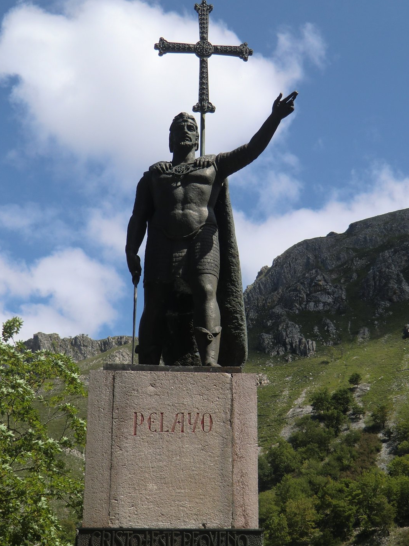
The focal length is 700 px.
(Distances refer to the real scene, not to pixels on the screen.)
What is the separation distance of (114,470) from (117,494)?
0.58 ft

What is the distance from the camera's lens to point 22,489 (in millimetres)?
13976

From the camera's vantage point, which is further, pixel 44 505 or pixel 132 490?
pixel 44 505

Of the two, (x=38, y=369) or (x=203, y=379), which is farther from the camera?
(x=38, y=369)

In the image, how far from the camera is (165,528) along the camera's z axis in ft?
18.1

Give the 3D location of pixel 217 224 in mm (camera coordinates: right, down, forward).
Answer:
(135, -510, 7340)

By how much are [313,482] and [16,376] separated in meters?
61.1

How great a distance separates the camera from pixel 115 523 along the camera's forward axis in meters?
5.52

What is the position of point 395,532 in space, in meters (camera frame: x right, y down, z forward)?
(15.77, 21.39, 58.59)

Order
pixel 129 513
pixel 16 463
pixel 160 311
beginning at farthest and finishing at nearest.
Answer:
pixel 16 463
pixel 160 311
pixel 129 513

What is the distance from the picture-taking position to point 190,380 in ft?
19.7

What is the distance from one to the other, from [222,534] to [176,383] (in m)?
1.24

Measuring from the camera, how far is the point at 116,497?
18.4ft

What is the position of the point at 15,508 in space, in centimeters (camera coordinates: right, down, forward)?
(-370, 462, 1400)

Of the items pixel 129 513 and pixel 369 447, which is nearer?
pixel 129 513

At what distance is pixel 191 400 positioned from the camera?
19.5 ft

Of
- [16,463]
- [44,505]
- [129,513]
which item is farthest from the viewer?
[16,463]

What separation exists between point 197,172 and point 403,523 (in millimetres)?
59454

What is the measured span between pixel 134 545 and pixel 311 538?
2402 inches

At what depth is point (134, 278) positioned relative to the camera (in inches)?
281

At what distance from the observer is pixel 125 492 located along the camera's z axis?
18.4ft

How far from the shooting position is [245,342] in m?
7.15

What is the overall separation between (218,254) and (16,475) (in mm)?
9377
